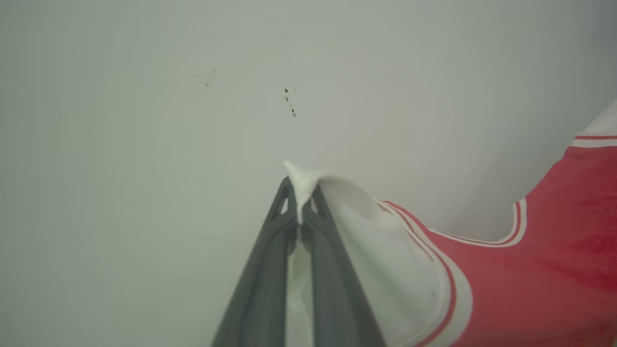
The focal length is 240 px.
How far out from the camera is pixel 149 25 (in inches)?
13.12

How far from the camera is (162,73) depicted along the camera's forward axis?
343mm

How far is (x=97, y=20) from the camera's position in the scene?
1.035 feet

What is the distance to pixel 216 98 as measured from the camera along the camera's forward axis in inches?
14.59

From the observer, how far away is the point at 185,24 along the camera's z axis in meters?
0.344

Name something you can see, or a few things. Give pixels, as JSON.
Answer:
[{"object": "shirt", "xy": [539, 279]}]

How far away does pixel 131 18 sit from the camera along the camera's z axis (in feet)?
1.072

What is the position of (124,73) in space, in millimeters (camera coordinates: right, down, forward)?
(-267, -134, 332)

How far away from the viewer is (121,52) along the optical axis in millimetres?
328

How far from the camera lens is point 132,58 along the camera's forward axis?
0.333 meters
